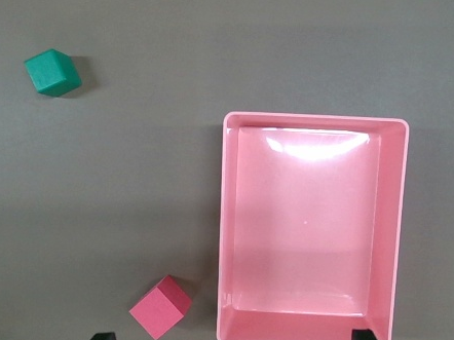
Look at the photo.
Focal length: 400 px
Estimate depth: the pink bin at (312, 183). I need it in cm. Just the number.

61.9

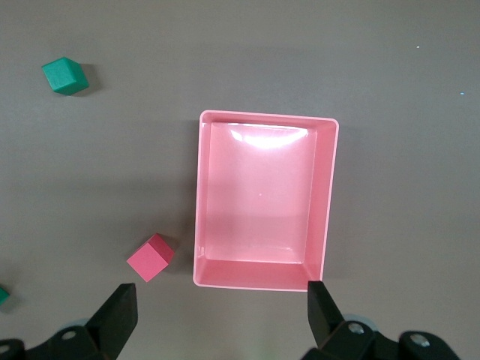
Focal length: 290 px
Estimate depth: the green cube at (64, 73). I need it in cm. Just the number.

52.6

